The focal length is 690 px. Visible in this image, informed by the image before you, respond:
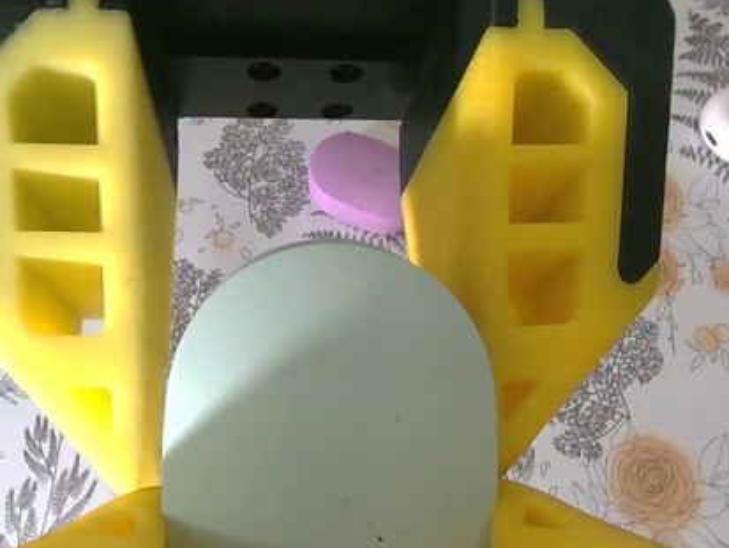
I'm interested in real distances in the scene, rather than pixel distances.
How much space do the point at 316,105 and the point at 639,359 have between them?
0.851ft

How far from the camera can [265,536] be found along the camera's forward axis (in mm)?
78

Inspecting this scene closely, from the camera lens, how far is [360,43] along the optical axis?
0.408ft

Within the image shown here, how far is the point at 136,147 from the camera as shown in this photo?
8.5cm

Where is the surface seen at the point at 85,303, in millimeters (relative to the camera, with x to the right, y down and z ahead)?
(-38, 4, 92)

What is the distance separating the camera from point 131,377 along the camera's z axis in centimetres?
8.6

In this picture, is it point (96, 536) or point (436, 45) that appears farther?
point (436, 45)

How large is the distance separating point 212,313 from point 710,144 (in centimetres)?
38.0

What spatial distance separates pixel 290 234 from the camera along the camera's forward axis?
13.54 inches

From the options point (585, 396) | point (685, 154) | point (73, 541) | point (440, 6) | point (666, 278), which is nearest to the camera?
point (73, 541)

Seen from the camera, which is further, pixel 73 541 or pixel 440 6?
pixel 440 6

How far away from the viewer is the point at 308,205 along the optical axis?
1.151 ft

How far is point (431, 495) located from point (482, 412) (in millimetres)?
11

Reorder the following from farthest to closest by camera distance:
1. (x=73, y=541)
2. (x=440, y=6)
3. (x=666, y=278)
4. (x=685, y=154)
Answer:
(x=685, y=154) > (x=666, y=278) > (x=440, y=6) > (x=73, y=541)

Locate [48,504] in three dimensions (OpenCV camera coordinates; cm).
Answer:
(-13.5, 9.8, 28.5)

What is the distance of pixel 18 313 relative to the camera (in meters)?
0.083

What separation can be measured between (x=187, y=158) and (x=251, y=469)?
0.974 ft

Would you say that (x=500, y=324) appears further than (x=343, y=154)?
No

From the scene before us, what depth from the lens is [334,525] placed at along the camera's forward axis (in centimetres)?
7.9

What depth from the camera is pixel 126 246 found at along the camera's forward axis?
8.5 cm

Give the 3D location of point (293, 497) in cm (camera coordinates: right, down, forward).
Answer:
(-0.8, 2.5, 7.8)

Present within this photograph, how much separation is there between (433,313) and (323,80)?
0.065 m
